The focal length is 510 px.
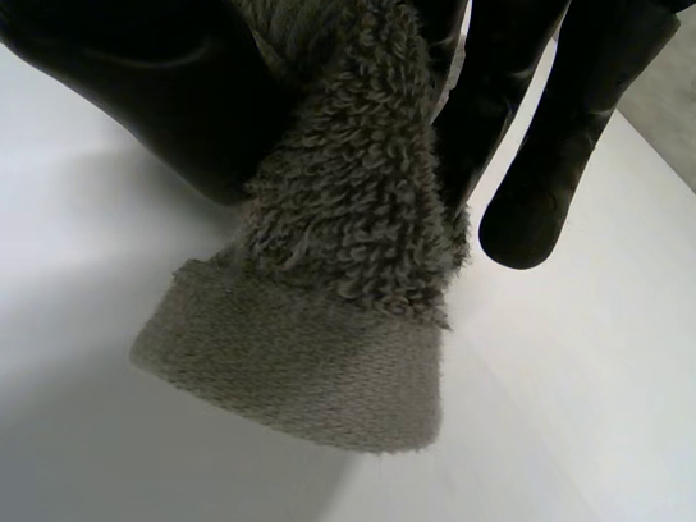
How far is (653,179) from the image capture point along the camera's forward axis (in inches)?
22.38

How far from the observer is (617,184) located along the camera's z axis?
1.723 feet

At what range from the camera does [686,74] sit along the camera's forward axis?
0.584m

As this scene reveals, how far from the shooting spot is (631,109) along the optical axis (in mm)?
629

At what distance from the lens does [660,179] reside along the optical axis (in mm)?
578

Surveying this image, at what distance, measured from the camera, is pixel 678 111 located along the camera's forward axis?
597 mm

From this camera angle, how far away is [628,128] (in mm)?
620
